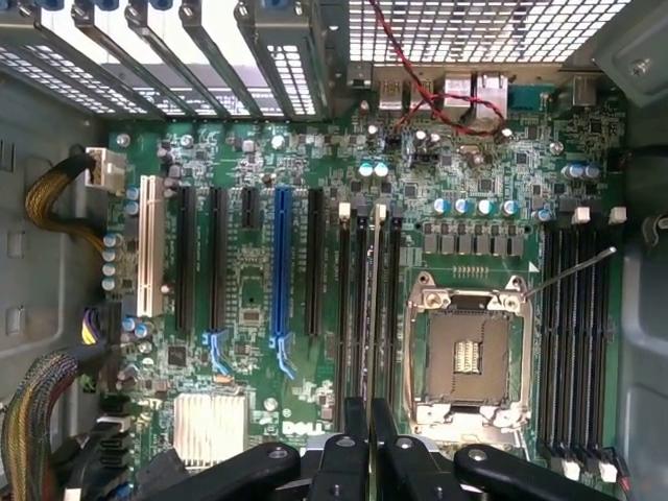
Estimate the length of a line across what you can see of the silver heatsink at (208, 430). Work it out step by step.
Actual size: about 4.5 cm
Opposite edges: (173, 430), (246, 430)
Size in the image = 246 - 173 = 73 px
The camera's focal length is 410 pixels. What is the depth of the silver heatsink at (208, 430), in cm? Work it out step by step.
Depth = focal length * actual size / size in the image = 410 * 4.5 / 73 = 25.3 cm
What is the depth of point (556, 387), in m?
0.250
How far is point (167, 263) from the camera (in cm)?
26.2
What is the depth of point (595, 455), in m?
0.239
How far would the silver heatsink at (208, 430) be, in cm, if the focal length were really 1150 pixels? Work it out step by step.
Depth = focal length * actual size / size in the image = 1150 * 4.5 / 73 = 70.9 cm
